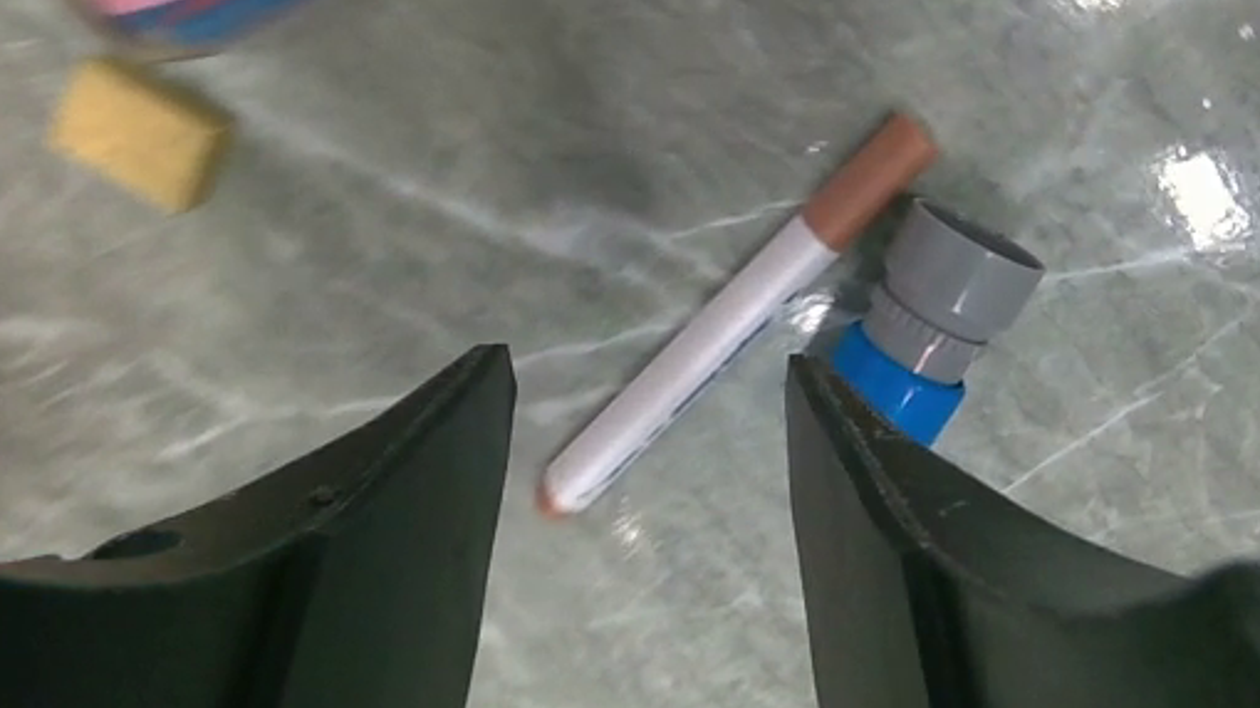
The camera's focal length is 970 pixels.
What's the range from the camera to the brown cap near [872, 177] in m? If something is missing from the image, reply "N/A".
0.200 meters

